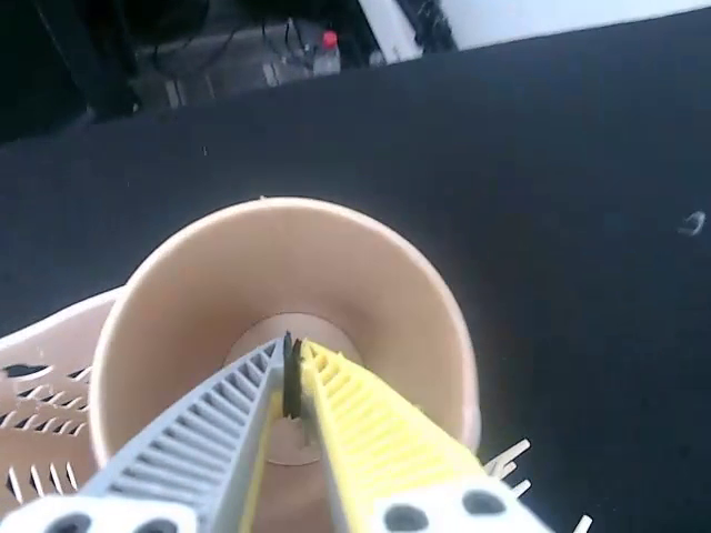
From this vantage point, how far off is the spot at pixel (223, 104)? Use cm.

34.4

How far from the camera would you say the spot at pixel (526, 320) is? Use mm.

303

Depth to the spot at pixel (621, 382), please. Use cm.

29.4

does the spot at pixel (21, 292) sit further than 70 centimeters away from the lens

No

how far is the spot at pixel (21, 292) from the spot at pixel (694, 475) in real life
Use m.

0.394

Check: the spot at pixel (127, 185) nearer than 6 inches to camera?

No

